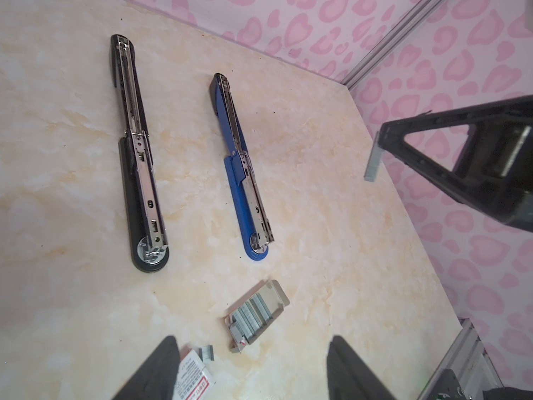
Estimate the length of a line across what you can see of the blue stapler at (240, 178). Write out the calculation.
True size ≈ 28.0 cm
Edges: (212, 80), (263, 258)
Size in pixels = √((263 - 212)² + (258 - 80)²) = 185 px
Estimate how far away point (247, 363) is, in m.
0.273
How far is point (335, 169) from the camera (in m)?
0.538
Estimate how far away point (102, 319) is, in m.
0.217
